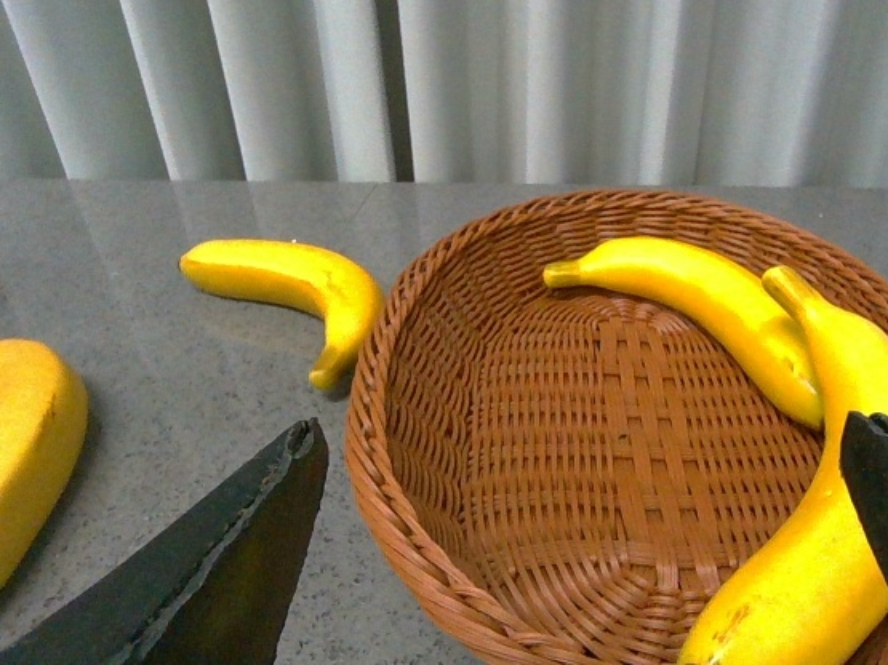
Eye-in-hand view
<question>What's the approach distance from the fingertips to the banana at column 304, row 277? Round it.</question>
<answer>27 centimetres</answer>
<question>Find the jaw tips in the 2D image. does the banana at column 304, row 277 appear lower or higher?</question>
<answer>higher</answer>
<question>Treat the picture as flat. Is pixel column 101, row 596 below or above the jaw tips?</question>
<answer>below</answer>
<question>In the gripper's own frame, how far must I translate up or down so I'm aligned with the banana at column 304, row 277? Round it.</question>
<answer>down 12 centimetres</answer>
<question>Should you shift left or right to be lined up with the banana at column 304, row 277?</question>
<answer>left</answer>
